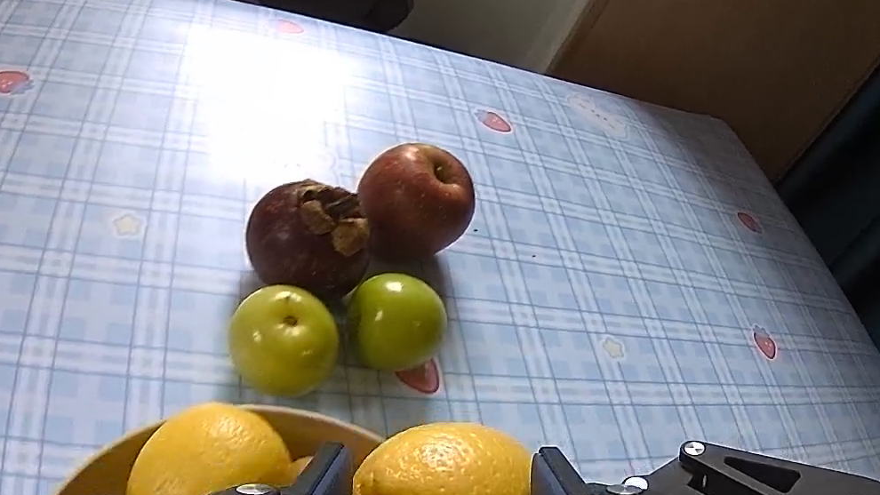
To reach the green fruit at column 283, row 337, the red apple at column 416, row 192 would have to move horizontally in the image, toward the left.
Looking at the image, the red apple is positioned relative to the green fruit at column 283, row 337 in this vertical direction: up.
